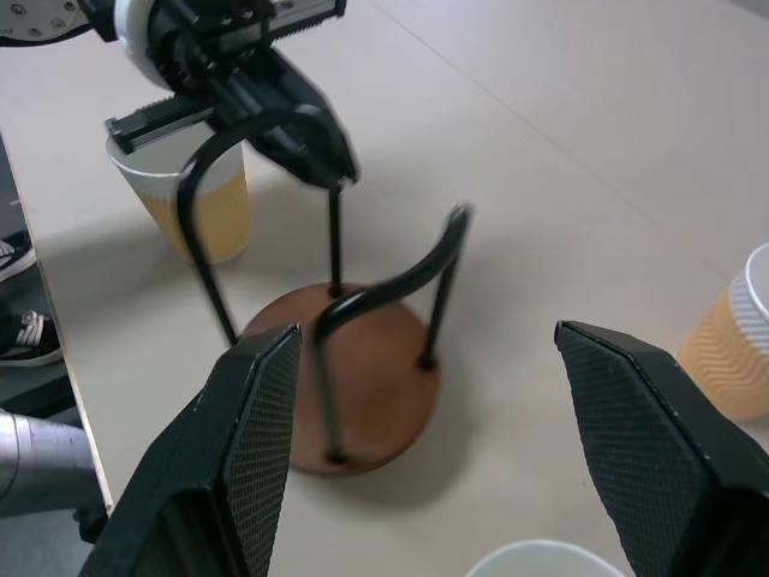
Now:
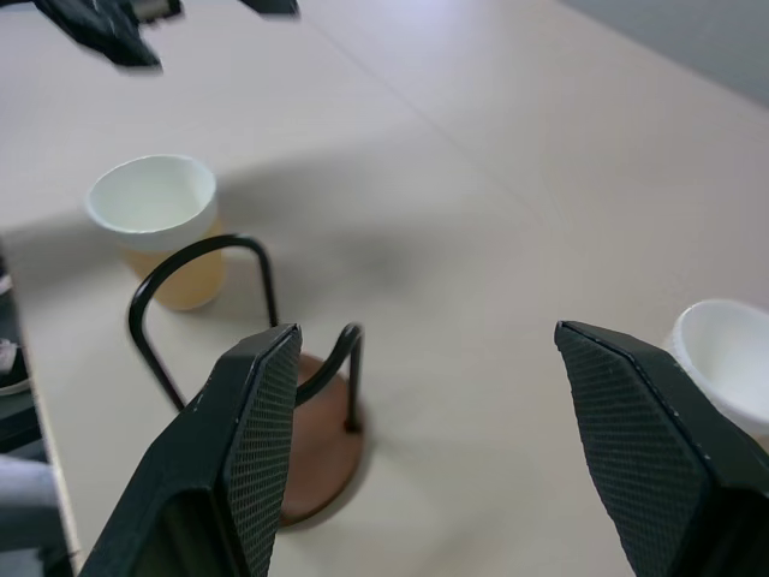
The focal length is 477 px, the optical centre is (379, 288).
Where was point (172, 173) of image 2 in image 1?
hidden
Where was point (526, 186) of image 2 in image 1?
[564, 134]
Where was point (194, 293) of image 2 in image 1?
[219, 246]
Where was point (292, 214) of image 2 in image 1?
hidden
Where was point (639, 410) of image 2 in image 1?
on the gripper
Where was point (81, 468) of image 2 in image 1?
[112, 424]
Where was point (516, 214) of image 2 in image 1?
[554, 162]
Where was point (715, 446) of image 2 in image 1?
on the gripper
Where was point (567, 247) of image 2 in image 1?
[611, 195]
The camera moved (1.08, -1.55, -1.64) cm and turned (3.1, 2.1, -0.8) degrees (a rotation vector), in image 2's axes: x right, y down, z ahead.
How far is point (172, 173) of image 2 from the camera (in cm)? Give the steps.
In image 1: hidden, so can't triangulate
Depth by eye: about 30.4 cm
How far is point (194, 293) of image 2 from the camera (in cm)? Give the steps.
In image 1: (219, 246)
Lens distortion: small
Corrected for the turn = (219, 246) rotated by (-3.1, -2.1, 0.8) degrees = (200, 269)
Disparity in y = 269 - 293 = -24 px
Pixels from centre = 269 - 288 = -19 px
Depth = (focal length * move down - pixels from centre * move ahead) / disparity = (477 * (-1.55) - (-19) * (-1.64)) / (-24) = (-739.35 - 31.16) / (-24) = -770.51 / (-24) = 32.1 cm
